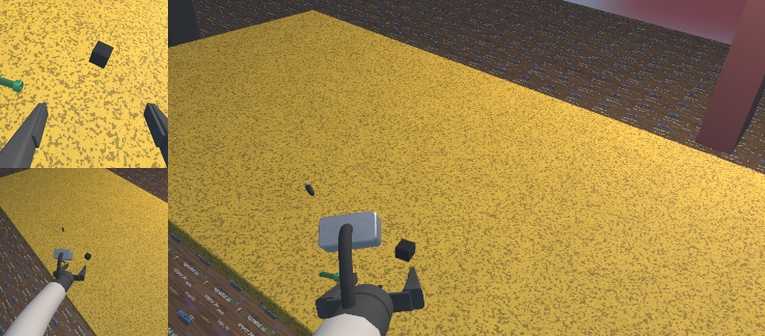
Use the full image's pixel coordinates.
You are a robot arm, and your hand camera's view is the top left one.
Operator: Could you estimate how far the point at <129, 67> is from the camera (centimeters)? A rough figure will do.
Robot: 21 centimeters.
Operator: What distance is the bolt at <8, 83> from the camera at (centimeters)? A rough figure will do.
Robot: 16 centimeters.
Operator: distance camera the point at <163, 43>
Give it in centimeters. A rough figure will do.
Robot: 26 centimeters.
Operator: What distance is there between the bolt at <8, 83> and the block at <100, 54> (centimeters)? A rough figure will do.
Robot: 11 centimeters.
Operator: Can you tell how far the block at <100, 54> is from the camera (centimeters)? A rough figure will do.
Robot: 19 centimeters.
